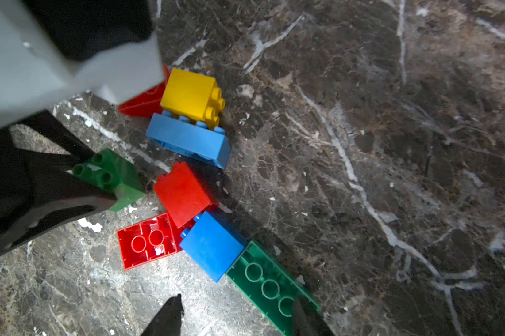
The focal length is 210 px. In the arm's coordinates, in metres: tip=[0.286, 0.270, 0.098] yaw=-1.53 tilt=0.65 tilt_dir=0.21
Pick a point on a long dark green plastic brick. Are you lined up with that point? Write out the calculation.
Long dark green plastic brick: pixel (267, 286)
Where the gripper would land, going straight down: (244, 276)
Error right in the image ≈ 0.017 m
Error up in the image ≈ -0.007 m
Image right, in the arm's axes = (cos(yaw), sin(yaw)) = (cos(-1.53), sin(-1.53)) = (0.041, -0.999)
Image up, in the arm's axes = (-sin(yaw), cos(yaw)) = (0.999, 0.041)
Move = error right · image right + error up · image up = 0.017 · (0.041, -0.999) + (-0.007) · (0.999, 0.041) = (-0.006, -0.017) m
Goal = tip + move = (0.286, 0.270) + (-0.006, -0.017) = (0.280, 0.253) m
Distance to move = √((-0.006)² + (-0.017)²) = 0.018 m
Lined up (within 0.02 m)? 0.018 < 0.02, so yes
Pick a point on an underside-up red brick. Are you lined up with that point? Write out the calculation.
Underside-up red brick: pixel (148, 243)
Where the gripper would land, going straight down: (244, 276)
Error right in the image ≈ -0.080 m
Error up in the image ≈ 0.020 m
Image right, in the arm's axes = (cos(yaw), sin(yaw)) = (cos(-1.53), sin(-1.53)) = (0.041, -0.999)
Image up, in the arm's axes = (-sin(yaw), cos(yaw)) = (0.999, 0.041)
Move = error right · image right + error up · image up = -0.080 · (0.041, -0.999) + 0.020 · (0.999, 0.041) = (0.017, 0.081) m
Goal = tip + move = (0.286, 0.270) + (0.017, 0.081) = (0.303, 0.351) m
Distance to move = √(0.017² + 0.081²) = 0.083 m
Lined up (within 0.02 m)? 0.083 ≥ 0.02, so no
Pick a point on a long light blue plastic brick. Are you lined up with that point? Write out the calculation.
Long light blue plastic brick: pixel (190, 140)
Where the gripper would land, going straight down: (244, 276)
Error right in the image ≈ -0.041 m
Error up in the image ≈ 0.096 m
Image right, in the arm's axes = (cos(yaw), sin(yaw)) = (cos(-1.53), sin(-1.53)) = (0.041, -0.999)
Image up, in the arm's axes = (-sin(yaw), cos(yaw)) = (0.999, 0.041)
Move = error right · image right + error up · image up = -0.041 · (0.041, -0.999) + 0.096 · (0.999, 0.041) = (0.094, 0.045) m
Goal = tip + move = (0.286, 0.270) + (0.094, 0.045) = (0.380, 0.315) m
Distance to move = √(0.094² + 0.045²) = 0.104 m
Lined up (within 0.02 m)? 0.104 ≥ 0.02, so no
